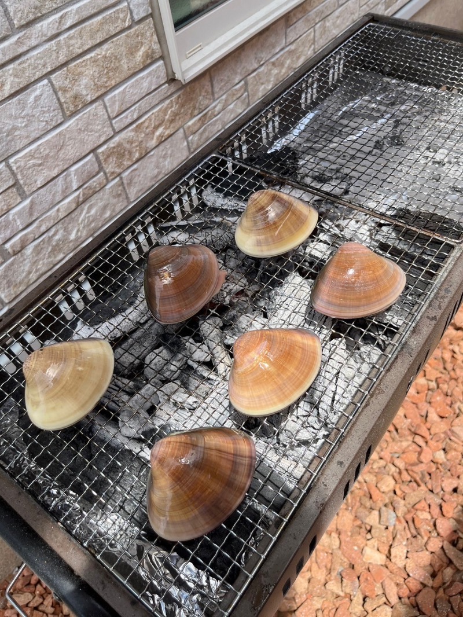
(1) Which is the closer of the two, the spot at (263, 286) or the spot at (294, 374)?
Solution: spot at (294, 374)
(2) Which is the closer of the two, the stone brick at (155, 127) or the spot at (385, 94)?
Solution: stone brick at (155, 127)
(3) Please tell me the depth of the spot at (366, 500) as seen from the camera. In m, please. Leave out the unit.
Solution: 0.889
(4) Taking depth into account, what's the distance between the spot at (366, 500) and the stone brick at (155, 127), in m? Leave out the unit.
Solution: 0.554
